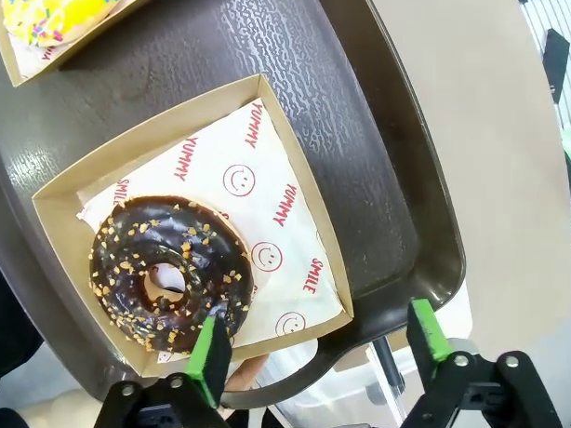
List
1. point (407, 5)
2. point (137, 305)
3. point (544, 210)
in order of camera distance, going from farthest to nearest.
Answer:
point (544, 210) → point (407, 5) → point (137, 305)

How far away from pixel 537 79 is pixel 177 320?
0.523m

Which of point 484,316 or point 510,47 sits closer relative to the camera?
point 510,47

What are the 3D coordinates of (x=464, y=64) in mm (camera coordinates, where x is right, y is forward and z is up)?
(226, 357, 190)

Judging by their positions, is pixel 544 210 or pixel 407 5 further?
pixel 544 210

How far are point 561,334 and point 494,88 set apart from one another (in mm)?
1991

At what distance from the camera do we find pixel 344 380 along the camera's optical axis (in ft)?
1.482

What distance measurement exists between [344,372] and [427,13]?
1.626ft

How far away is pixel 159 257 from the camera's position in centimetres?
14.9

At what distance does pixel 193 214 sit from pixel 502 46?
449 mm

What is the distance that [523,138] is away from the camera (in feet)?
1.256

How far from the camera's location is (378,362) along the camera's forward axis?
236 millimetres

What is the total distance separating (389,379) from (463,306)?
24.8cm

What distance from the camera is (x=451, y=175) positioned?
0.397 m

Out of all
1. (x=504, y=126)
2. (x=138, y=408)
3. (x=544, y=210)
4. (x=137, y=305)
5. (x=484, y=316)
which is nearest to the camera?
(x=138, y=408)

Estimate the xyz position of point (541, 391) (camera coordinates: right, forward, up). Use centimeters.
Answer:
(7.5, 6.8, -5.1)

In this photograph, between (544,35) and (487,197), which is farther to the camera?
(544,35)

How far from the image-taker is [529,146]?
38.6 cm

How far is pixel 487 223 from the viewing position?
41.6 cm

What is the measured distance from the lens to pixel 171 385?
0.307ft

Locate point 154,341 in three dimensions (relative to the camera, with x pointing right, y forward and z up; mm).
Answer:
(-70, 162, -67)

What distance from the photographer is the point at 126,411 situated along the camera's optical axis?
0.266ft

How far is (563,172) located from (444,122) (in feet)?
0.794
